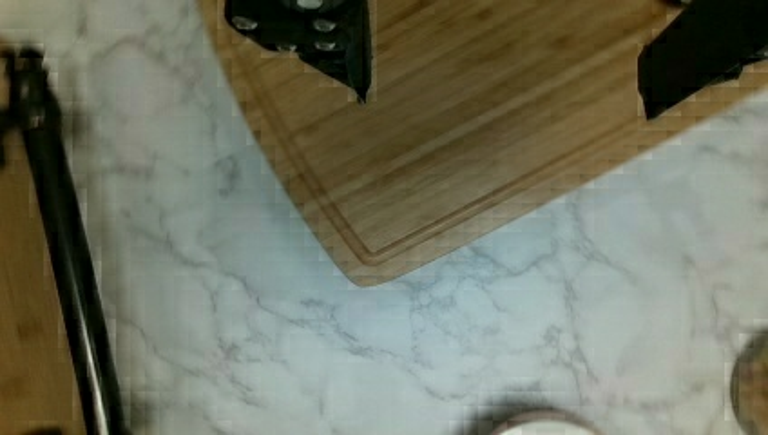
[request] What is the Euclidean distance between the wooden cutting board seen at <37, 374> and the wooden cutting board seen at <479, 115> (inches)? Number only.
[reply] 13.3
